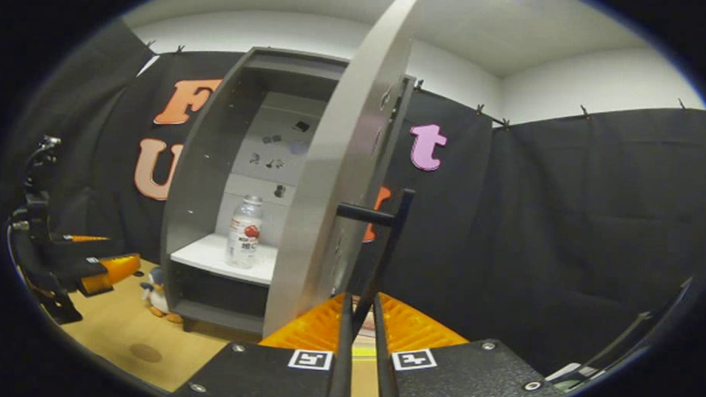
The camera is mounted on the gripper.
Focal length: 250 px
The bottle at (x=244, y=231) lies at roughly 49.6 cm from the camera.
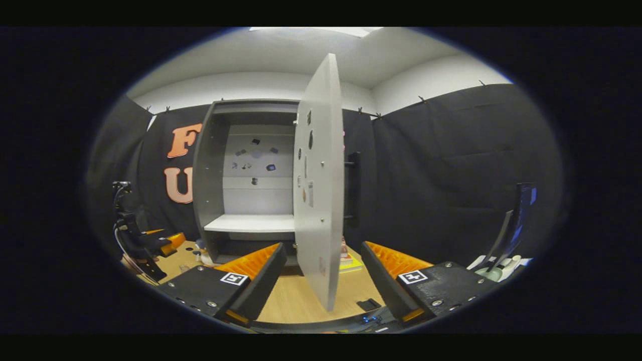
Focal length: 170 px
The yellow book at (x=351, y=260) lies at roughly 59.6 cm from the camera.
